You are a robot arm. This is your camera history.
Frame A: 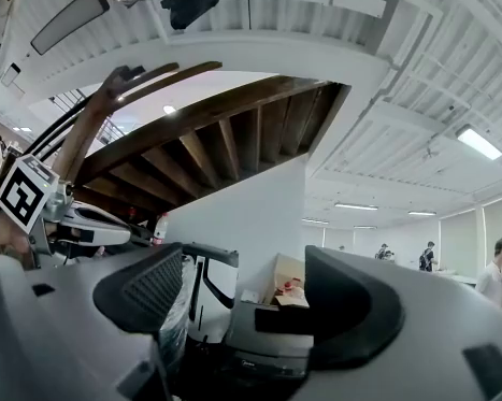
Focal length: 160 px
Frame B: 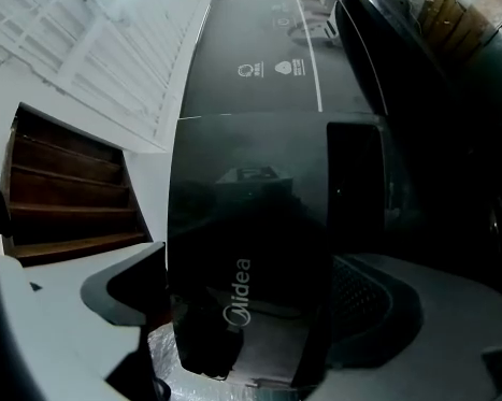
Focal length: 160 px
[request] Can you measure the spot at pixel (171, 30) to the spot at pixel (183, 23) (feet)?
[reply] Roughly 2.1 feet.
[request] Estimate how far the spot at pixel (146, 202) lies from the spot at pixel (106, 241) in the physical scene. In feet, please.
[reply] Roughly 2.0 feet.
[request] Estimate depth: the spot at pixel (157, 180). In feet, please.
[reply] Roughly 5.2 feet.
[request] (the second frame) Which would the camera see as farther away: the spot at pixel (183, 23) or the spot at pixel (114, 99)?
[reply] The spot at pixel (183, 23).
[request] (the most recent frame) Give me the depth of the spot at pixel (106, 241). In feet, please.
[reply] Roughly 3.3 feet.
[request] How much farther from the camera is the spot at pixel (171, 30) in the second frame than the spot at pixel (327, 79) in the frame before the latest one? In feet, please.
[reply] 3.0 feet.
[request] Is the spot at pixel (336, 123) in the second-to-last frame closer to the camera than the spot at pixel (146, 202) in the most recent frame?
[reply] Yes.
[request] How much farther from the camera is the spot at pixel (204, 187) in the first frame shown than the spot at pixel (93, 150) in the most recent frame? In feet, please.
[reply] 2.7 feet.
